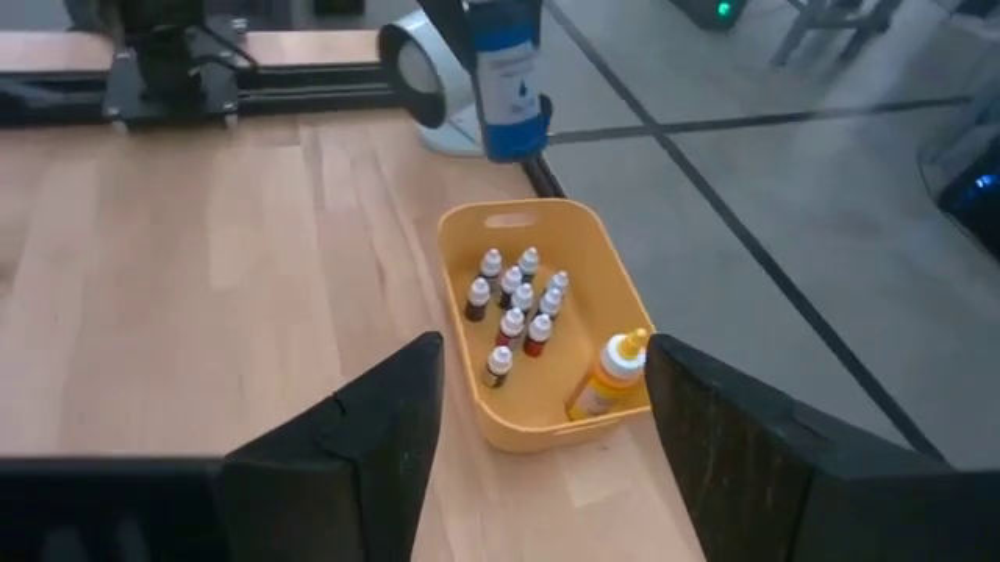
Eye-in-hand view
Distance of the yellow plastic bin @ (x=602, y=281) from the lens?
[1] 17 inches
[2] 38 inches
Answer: 1
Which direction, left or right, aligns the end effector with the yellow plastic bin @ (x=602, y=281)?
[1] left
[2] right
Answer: 2
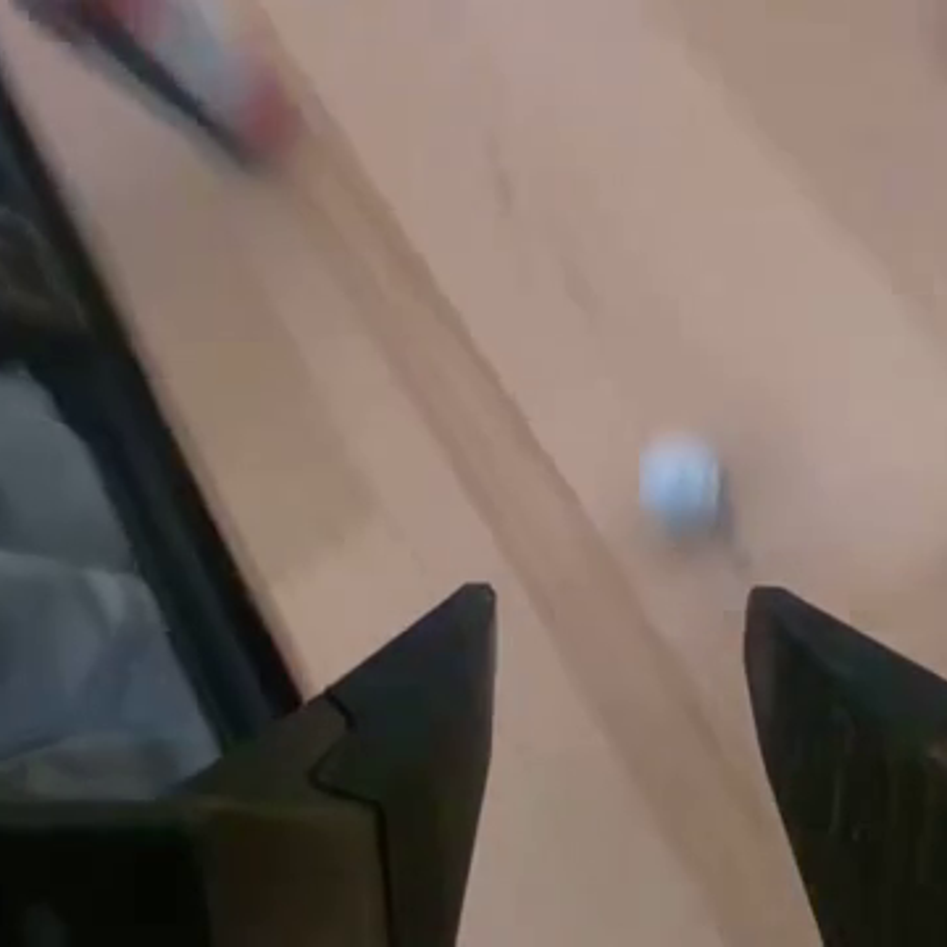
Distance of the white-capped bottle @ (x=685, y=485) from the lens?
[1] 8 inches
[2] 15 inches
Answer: 1
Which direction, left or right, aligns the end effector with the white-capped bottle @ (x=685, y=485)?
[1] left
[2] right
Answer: 2
